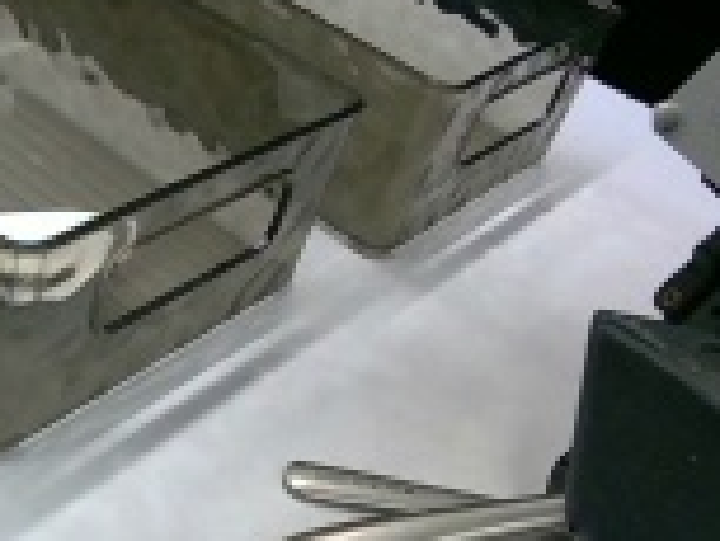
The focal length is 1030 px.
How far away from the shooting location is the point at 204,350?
1.102 ft

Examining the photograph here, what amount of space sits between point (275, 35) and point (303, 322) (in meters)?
0.11

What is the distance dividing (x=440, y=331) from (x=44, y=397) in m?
0.16

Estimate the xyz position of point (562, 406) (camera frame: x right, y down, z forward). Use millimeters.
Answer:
(66, 47, 375)

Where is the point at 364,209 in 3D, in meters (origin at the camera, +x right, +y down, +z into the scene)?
(0.000, -0.023, 0.404)

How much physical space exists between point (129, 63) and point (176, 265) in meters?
0.09

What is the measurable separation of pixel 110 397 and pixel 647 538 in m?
0.24

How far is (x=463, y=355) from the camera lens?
0.38 m

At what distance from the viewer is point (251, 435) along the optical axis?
1.026ft

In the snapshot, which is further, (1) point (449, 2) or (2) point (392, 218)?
(1) point (449, 2)

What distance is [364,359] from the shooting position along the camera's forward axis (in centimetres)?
36.0

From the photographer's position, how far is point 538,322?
0.41 metres

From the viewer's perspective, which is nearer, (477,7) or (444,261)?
(444,261)

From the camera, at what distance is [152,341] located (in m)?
0.31

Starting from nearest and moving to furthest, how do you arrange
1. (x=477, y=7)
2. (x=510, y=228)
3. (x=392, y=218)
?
(x=392, y=218)
(x=510, y=228)
(x=477, y=7)

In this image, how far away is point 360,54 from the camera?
379mm

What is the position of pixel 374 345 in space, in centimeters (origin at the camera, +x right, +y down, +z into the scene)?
(0.3, 2.6, 36.8)

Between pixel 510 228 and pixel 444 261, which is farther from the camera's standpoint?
pixel 510 228

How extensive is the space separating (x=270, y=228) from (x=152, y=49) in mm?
97

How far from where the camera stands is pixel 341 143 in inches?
13.19

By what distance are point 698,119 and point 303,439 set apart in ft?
0.47

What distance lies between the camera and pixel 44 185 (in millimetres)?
377

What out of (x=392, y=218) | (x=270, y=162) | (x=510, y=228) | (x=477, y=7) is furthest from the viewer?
(x=477, y=7)
